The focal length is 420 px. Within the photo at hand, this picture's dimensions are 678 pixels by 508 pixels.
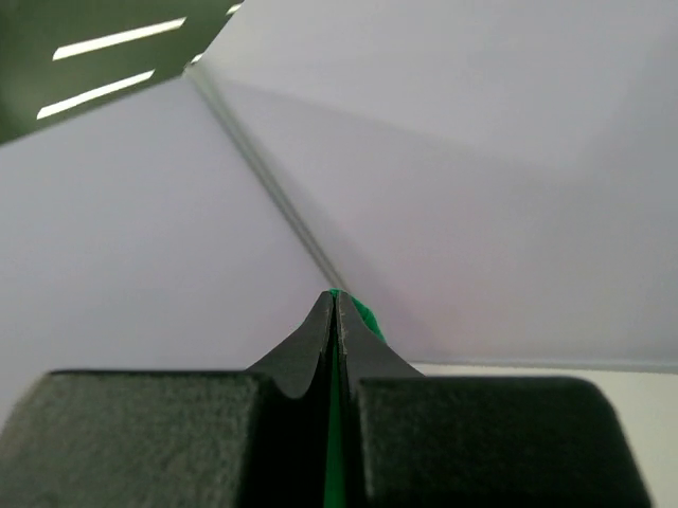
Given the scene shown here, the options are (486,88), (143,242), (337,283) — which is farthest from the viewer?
(337,283)

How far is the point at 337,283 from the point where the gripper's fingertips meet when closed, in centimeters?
97.0

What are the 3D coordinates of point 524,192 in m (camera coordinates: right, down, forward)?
(0.301, -0.100, 0.674)

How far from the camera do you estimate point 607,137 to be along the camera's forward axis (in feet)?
1.84

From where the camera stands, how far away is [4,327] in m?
0.67

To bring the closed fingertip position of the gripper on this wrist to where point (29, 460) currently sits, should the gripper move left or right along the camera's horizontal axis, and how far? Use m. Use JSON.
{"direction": "left", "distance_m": 0.020}

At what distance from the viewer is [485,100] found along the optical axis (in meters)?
0.62

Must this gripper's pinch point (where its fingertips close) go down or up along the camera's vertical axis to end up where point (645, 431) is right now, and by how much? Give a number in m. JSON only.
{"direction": "down", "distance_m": 0.256}

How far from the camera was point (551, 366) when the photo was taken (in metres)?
0.84

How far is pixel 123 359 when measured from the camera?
77.4 centimetres

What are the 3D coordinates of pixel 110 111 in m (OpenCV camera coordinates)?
(-0.466, -0.288, 0.833)

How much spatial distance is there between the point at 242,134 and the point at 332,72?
34.2 cm

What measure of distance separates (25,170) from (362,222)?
0.65 metres

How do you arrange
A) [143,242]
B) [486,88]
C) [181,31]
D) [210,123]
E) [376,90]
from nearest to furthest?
[486,88] < [376,90] < [143,242] < [210,123] < [181,31]

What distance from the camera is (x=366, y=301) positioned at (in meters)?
1.11

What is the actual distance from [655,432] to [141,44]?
2302 mm

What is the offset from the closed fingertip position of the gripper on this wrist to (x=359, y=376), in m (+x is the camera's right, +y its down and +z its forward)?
(0.006, 0.005, -0.072)

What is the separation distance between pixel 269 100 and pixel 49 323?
0.60 metres

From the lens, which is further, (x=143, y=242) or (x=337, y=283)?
(x=337, y=283)

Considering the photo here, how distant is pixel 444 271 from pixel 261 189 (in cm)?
48.4

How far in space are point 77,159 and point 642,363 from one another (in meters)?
1.10

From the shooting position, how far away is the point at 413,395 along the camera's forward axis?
0.108 ft

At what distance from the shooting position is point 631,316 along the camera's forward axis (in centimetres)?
69.5

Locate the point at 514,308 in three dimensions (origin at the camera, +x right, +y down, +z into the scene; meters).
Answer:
(0.350, 0.111, 0.832)

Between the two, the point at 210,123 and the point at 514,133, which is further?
the point at 210,123

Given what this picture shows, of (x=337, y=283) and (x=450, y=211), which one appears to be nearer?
(x=450, y=211)

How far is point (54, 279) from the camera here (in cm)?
72.7
